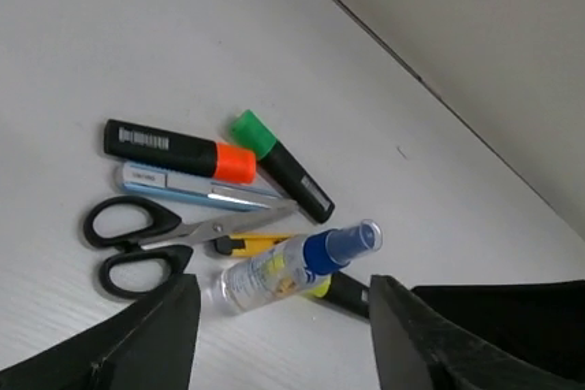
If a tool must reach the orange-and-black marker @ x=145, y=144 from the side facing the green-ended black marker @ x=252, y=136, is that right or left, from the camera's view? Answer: Right.
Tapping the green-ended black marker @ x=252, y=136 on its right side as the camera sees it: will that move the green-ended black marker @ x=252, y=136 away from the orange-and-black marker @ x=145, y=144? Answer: No.
